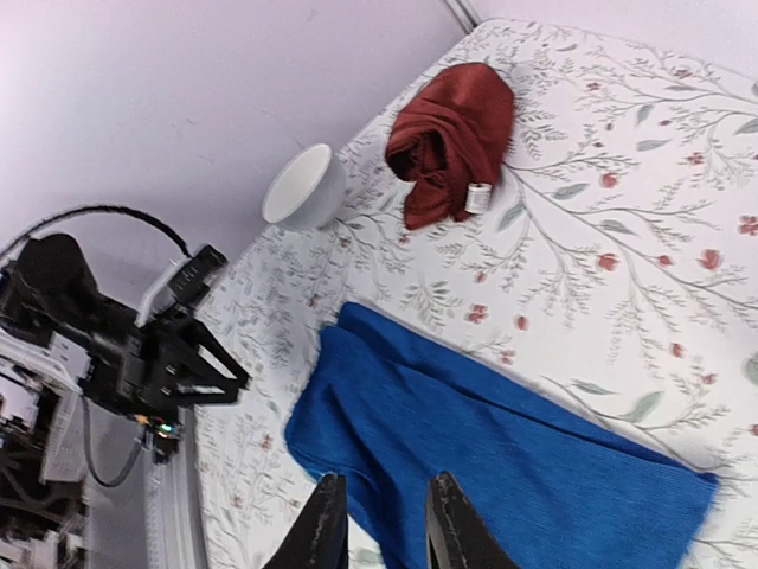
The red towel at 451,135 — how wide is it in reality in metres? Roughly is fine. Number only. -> 0.11
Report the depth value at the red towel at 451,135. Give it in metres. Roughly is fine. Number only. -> 0.34
